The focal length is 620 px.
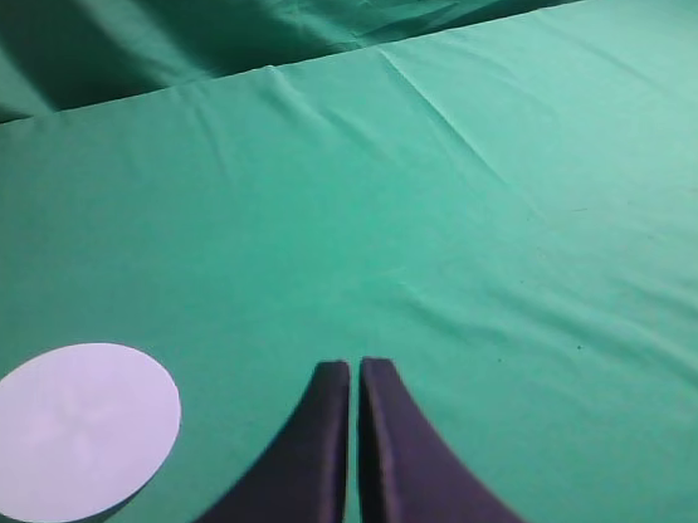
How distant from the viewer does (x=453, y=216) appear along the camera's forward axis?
499mm

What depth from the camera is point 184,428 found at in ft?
1.22

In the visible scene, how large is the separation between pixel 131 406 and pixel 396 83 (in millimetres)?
436

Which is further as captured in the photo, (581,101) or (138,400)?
(581,101)

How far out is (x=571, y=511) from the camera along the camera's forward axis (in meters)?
0.33

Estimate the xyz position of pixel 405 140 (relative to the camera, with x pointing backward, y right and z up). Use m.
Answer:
(-0.582, 0.054, 0.115)

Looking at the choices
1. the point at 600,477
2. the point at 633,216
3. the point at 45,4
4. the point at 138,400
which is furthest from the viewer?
the point at 45,4

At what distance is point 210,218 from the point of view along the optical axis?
1.678ft

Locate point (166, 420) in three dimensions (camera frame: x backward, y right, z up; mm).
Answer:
(-372, -108, -94)

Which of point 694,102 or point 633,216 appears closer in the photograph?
point 633,216

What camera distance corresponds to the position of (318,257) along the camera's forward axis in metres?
0.47

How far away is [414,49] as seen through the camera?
28.21 inches

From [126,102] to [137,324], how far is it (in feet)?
1.06

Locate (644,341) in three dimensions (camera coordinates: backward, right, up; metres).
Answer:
(-0.402, 0.189, -0.051)

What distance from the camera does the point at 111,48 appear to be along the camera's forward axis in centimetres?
65.1

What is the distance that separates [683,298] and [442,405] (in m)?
0.19

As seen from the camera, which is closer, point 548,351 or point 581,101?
point 548,351

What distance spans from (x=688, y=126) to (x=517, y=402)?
1.180 feet

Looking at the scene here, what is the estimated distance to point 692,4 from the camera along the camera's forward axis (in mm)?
769

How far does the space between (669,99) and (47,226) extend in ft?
1.92

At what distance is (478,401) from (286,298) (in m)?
0.15

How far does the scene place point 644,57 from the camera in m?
0.67

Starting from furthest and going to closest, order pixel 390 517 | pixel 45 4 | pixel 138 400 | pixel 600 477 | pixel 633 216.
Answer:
pixel 45 4 → pixel 633 216 → pixel 138 400 → pixel 600 477 → pixel 390 517
